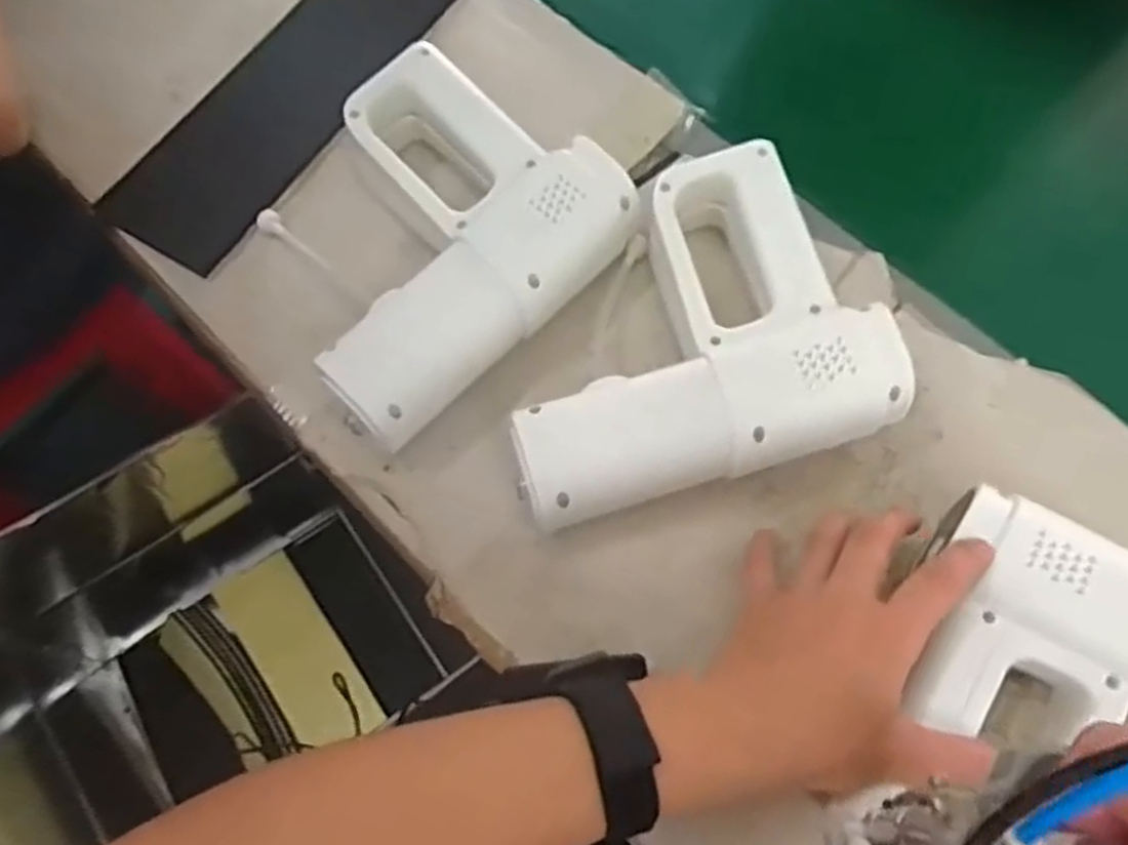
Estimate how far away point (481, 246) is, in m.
0.45
